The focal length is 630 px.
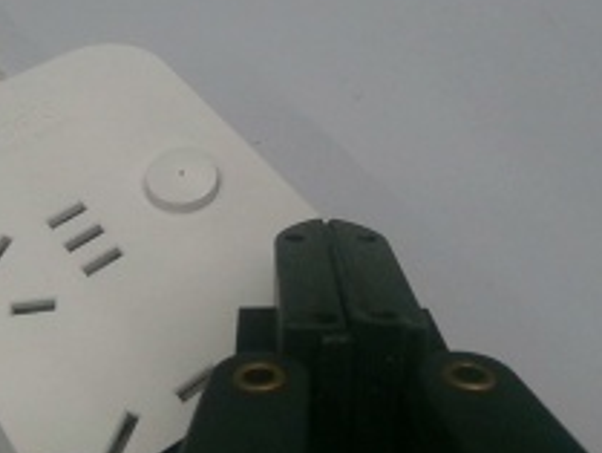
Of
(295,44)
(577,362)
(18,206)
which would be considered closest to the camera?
(18,206)

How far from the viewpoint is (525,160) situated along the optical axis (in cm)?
18.1

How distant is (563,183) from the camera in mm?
179

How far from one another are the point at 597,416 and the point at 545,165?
2.81 inches

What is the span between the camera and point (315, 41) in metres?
0.199

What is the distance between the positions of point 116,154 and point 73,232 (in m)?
0.020

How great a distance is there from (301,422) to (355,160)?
0.391 feet

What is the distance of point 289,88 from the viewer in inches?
7.35

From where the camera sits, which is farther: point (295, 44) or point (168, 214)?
point (295, 44)

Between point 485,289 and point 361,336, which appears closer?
point 361,336

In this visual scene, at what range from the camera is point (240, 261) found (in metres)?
0.116

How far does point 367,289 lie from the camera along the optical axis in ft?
0.258

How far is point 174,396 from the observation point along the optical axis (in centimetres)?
10.0

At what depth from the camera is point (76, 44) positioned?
18.6 cm

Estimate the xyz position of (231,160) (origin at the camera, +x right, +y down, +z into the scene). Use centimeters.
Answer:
(-1.4, -1.4, 12.9)

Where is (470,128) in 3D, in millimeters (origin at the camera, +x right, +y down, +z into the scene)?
(49, -28, 186)

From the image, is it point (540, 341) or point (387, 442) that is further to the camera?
point (540, 341)

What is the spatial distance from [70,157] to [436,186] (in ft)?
0.315

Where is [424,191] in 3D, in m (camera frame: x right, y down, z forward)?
(0.033, -0.009, 0.171)

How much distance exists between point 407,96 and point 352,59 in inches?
0.85

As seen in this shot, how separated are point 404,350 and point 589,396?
91mm

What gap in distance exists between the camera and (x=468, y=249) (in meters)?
0.162

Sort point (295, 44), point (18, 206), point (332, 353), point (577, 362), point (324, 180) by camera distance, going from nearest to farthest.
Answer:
1. point (332, 353)
2. point (18, 206)
3. point (577, 362)
4. point (324, 180)
5. point (295, 44)
